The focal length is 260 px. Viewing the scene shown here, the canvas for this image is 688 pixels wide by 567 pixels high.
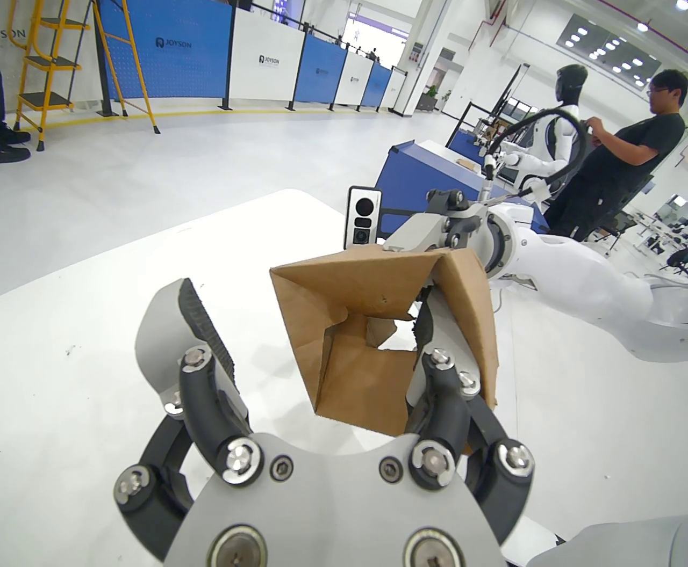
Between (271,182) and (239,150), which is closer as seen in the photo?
(271,182)

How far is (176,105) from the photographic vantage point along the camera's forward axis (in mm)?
2705

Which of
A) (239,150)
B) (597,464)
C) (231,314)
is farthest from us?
(239,150)

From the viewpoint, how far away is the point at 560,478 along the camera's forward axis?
1.105 m

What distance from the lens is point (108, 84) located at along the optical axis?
2008mm

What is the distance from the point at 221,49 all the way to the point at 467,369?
12.734 ft

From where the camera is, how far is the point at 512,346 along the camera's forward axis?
5.494ft

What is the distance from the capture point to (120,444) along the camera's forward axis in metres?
0.238

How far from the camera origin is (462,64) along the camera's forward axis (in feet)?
18.328

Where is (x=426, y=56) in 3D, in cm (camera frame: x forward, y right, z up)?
(512.3, 192.2, 493.1)

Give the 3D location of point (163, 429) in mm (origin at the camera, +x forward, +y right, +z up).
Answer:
(78, -54, -44)

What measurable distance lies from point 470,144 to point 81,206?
3012 mm

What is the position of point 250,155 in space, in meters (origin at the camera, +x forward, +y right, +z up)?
(2.394, -0.799, 1.280)

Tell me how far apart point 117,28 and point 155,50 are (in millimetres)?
388

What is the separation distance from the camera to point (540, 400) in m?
1.413

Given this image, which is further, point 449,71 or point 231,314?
point 449,71

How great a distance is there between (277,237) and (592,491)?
1.865 m

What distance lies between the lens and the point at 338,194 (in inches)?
94.88

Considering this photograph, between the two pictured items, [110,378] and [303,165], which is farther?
[303,165]

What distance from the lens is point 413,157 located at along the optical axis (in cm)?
91.1

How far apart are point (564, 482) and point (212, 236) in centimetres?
176.5

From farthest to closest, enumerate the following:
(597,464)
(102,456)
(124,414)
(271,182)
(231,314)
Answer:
(271,182) → (597,464) → (231,314) → (124,414) → (102,456)

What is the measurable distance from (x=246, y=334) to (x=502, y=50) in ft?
26.421
